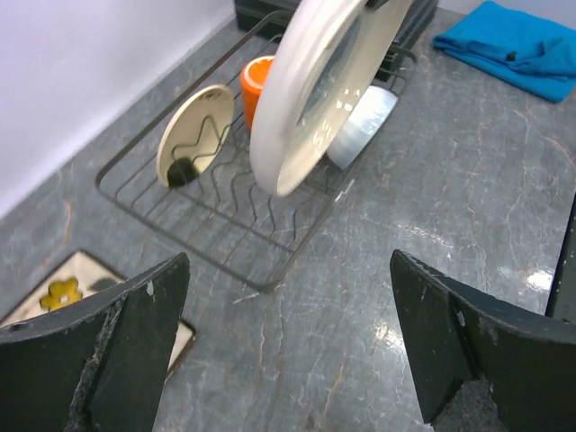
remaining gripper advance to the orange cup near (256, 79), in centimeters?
Approx. 37.7 centimeters
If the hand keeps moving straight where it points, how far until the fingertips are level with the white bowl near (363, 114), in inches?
Approx. 11.3 inches
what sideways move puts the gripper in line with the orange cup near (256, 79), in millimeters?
Left 48 millimeters
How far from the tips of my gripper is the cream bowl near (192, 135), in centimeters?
Approx. 37.3 centimeters
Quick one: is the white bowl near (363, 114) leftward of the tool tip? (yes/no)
No
